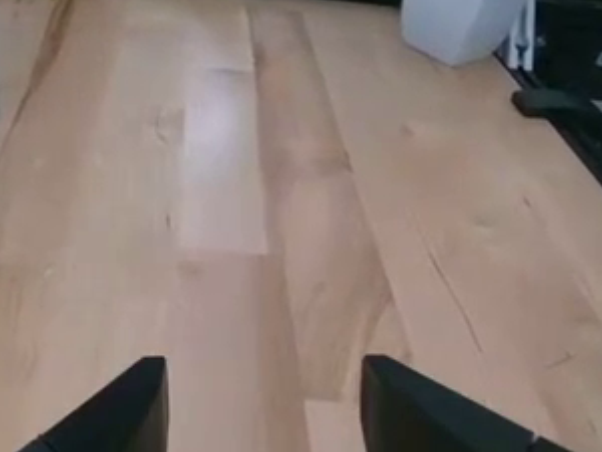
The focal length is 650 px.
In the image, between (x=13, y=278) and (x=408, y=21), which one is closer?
(x=13, y=278)

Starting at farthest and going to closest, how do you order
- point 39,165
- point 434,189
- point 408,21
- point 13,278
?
point 408,21 → point 434,189 → point 39,165 → point 13,278

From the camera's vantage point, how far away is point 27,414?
19.6 cm

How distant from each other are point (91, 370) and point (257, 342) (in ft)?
0.208

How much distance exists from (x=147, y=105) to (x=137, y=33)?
0.105 metres

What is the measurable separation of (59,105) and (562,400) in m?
0.288

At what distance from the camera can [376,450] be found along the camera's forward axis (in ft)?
0.317

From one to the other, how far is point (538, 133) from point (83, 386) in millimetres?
338

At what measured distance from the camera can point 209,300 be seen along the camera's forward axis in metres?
0.257

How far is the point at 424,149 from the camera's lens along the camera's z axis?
1.293ft

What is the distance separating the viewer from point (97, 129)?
0.345m

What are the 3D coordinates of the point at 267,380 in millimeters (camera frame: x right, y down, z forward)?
(-12, 55, 230)

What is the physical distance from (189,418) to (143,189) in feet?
0.439

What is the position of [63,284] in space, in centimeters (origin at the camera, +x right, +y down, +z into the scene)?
(-9.4, 2.3, 24.6)

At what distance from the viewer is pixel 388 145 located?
1.281 feet

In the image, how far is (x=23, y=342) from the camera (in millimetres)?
219

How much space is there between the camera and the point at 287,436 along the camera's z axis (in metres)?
0.213

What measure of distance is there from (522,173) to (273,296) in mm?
194

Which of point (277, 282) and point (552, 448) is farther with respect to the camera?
point (277, 282)

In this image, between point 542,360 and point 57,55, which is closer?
point 542,360

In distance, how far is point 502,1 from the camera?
1.590ft

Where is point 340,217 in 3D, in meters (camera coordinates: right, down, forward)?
(0.018, -0.003, 0.322)

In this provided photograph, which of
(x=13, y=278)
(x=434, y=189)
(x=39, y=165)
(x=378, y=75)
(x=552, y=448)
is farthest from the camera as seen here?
(x=378, y=75)
